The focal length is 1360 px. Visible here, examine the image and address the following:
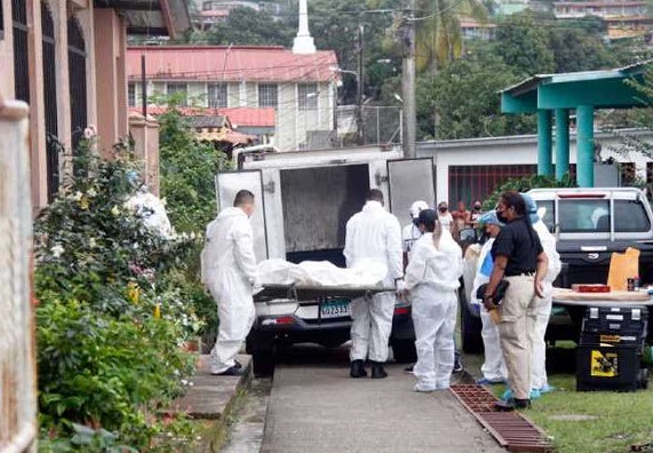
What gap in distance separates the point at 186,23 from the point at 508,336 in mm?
8879

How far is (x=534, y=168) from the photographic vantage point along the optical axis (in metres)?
37.1

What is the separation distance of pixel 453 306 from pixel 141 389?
21.0 ft

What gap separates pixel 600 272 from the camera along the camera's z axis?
47.5 ft

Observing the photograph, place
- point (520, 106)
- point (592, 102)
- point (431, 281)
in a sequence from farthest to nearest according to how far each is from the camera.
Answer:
point (520, 106)
point (592, 102)
point (431, 281)

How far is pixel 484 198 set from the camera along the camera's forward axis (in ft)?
128

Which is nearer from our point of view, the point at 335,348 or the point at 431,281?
the point at 431,281

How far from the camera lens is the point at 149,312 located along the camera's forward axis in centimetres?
856

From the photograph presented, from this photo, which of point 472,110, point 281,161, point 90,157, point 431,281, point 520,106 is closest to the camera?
point 90,157

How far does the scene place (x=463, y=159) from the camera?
3847 cm

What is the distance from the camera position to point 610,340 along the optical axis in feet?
40.0

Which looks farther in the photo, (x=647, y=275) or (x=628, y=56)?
(x=628, y=56)

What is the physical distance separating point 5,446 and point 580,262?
36.6ft

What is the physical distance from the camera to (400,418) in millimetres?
11250

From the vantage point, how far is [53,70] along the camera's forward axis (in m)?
13.0

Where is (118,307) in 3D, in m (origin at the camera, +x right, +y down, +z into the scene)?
(-1.24, 0.48, 8.11)

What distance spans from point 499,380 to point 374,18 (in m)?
55.8

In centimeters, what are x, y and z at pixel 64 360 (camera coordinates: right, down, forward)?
(-126, 65, 657)

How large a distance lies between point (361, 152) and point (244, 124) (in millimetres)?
36811

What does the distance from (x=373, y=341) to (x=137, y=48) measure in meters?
35.2

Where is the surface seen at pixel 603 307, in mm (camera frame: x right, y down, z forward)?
(2524, 735, 12361)

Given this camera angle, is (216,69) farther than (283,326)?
Yes

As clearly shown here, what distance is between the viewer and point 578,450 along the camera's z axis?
356 inches
